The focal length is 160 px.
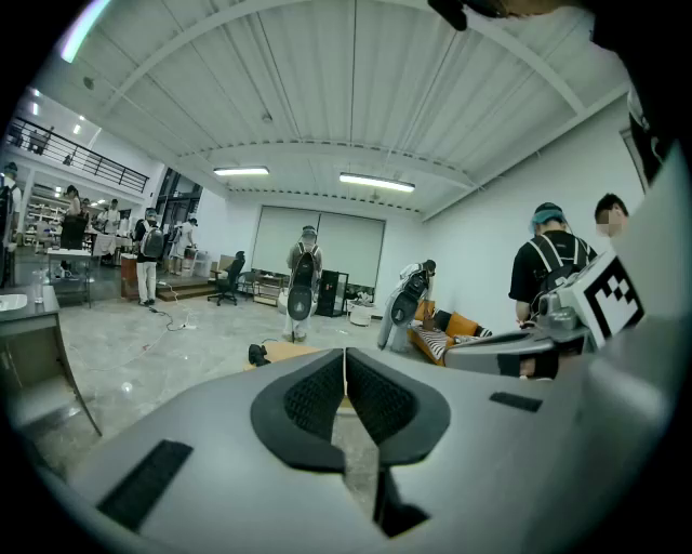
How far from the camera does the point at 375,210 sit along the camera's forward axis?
399.4cm

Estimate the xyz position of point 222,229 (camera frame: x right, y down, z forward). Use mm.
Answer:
(-3444, -1219, 3937)

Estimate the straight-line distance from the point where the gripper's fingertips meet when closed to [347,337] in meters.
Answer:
2.705

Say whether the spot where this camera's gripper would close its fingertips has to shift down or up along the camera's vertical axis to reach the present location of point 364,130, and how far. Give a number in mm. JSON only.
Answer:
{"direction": "up", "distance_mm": 1844}

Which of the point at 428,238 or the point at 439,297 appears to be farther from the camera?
the point at 428,238

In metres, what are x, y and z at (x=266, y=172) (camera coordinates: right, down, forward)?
(-1.285, -1.671, 2.325)

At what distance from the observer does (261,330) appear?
223.1 centimetres

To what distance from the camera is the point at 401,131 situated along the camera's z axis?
1.567 meters

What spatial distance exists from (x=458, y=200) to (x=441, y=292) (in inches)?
71.94

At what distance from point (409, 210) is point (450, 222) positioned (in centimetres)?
133.2

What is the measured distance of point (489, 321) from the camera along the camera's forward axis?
1700mm

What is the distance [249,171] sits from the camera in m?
2.282

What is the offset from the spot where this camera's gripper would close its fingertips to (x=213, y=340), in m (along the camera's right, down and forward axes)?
(-1.594, 0.769, 1.490)

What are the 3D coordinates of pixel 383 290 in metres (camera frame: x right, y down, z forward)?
(0.981, 0.439, 3.995)

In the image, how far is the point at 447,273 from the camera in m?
2.886

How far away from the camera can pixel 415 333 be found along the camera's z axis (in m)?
2.283

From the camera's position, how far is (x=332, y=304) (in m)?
3.637

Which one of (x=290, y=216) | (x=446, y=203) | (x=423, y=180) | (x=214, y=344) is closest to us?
(x=214, y=344)

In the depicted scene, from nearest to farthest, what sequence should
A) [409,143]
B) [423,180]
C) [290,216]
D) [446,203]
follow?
[409,143] → [423,180] → [446,203] → [290,216]

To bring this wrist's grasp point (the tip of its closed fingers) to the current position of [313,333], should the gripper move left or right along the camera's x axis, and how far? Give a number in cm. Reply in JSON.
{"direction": "left", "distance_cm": 50.7}

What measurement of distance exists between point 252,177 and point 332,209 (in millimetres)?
2068

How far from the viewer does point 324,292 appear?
369.6 cm

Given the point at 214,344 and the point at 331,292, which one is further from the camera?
the point at 331,292

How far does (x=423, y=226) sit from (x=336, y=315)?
316.5cm

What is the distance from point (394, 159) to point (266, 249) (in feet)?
12.091

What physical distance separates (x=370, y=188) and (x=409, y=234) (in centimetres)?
157.0

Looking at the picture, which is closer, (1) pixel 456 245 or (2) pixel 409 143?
(2) pixel 409 143
